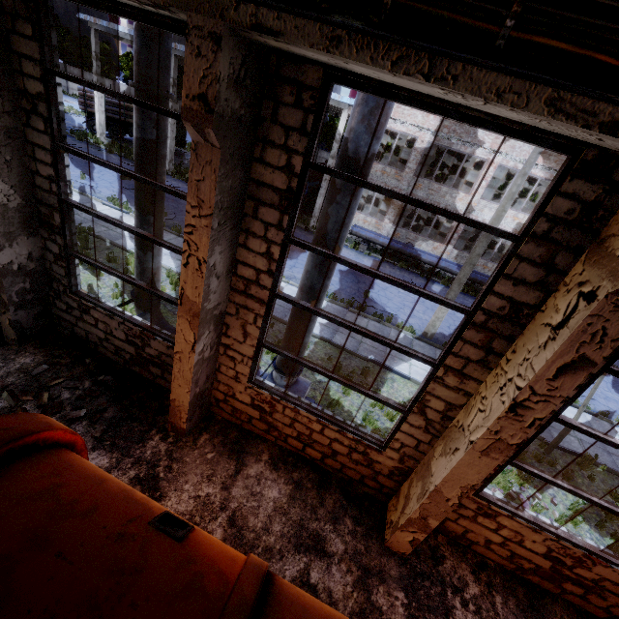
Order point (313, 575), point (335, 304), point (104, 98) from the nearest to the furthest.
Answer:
point (313, 575), point (335, 304), point (104, 98)

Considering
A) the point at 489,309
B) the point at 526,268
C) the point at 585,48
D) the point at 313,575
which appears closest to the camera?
the point at 585,48

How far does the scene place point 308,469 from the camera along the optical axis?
6.22m

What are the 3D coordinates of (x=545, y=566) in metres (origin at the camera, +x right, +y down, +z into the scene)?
(4.20, 4.56, 5.50)

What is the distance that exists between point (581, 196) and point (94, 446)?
8119 millimetres

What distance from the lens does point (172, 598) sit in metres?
2.72

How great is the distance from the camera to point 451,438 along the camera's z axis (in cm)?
473

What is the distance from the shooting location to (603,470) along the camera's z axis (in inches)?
378

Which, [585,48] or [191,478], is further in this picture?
[191,478]

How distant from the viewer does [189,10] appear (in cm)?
292

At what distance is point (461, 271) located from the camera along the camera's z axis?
12180 millimetres

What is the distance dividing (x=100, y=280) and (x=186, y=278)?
317 inches

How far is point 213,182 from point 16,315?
6047 millimetres

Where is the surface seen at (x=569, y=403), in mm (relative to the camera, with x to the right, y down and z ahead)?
(3559, 1293, 4242)

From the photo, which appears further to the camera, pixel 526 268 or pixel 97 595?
pixel 526 268

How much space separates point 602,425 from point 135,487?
1558 cm

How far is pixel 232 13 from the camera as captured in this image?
9.23 feet

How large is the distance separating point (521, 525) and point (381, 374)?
5.56m

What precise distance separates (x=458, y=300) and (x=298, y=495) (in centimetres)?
1664

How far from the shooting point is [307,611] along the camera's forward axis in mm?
3082

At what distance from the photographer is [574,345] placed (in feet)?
10.4

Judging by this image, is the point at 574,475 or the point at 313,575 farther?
the point at 574,475

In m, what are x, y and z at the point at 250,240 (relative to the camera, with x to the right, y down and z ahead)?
(-0.92, -1.08, 4.81)
